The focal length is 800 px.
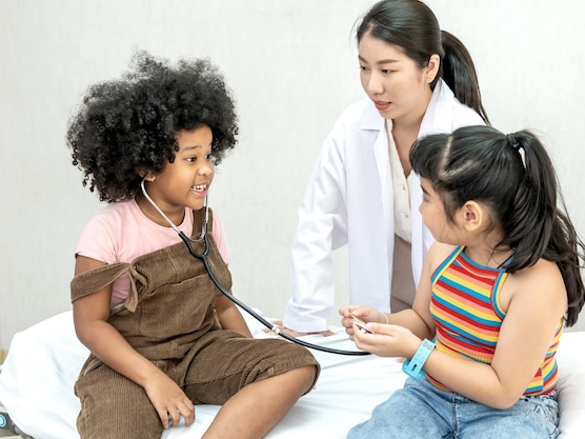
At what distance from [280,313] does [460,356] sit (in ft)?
5.37

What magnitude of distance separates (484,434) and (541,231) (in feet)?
1.21

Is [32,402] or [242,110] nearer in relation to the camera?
[32,402]

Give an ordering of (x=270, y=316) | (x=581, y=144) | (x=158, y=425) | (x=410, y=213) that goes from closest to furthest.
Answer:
(x=158, y=425) → (x=410, y=213) → (x=581, y=144) → (x=270, y=316)

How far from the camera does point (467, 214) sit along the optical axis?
1.41m

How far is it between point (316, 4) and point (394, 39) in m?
0.97

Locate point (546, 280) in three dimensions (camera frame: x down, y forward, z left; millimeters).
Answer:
(106, 1386, -440)

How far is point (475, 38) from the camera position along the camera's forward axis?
256 centimetres

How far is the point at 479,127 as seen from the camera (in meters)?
1.46

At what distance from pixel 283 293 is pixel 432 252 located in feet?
4.92

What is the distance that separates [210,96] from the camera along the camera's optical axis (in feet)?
5.91

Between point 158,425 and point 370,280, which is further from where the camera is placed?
point 370,280

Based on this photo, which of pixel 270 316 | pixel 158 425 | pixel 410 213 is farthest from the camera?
pixel 270 316

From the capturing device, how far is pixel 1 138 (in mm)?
3375

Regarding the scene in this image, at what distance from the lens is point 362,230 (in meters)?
2.13

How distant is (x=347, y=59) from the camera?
2.77 m

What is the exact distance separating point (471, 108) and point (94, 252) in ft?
3.29

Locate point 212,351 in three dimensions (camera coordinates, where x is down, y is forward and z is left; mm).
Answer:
(292, 1780, 179)

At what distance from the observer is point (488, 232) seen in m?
1.45

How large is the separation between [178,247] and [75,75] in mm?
1676

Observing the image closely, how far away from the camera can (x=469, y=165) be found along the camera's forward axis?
4.55 feet

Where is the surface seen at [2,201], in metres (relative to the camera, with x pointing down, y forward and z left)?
(-0.08, 3.44, 1.24)
